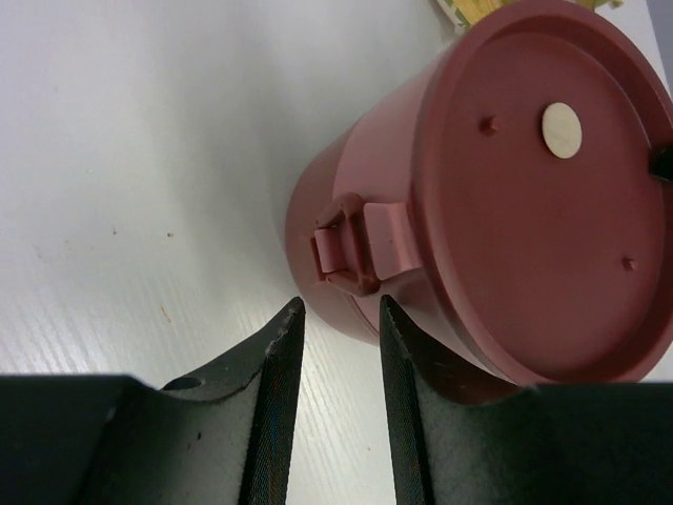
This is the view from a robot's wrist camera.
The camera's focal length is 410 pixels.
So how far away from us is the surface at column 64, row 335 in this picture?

0.218 m.

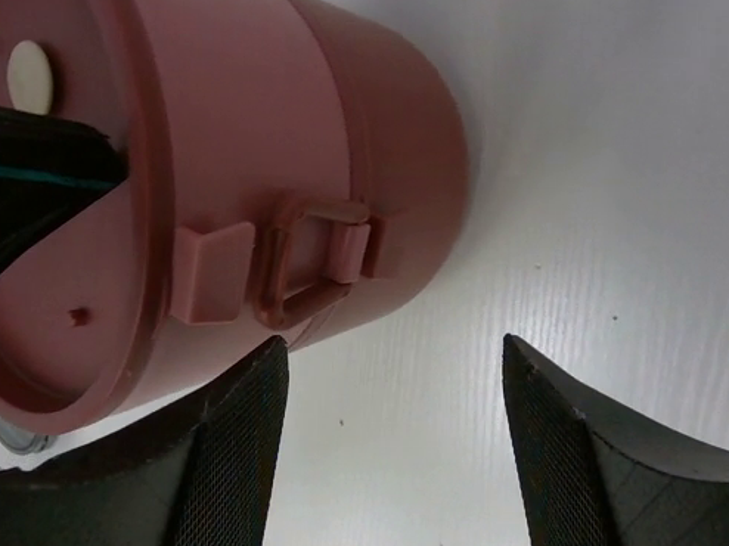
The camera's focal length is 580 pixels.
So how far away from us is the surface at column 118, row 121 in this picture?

0.136 m.

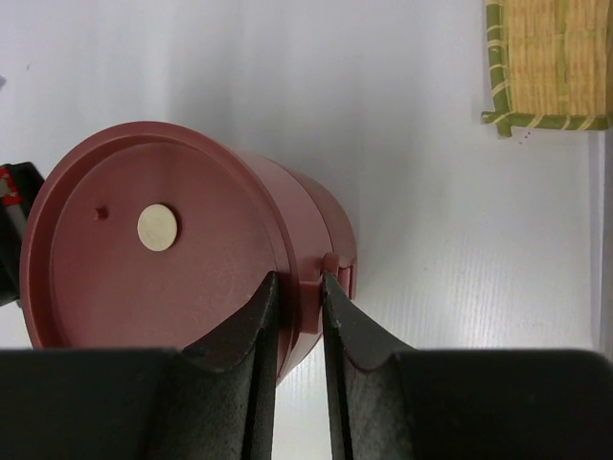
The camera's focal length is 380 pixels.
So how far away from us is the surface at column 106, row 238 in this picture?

0.177 m.

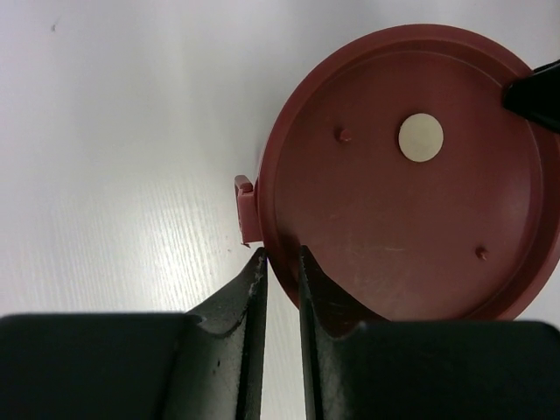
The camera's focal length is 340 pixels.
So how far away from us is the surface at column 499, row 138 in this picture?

0.159 m.

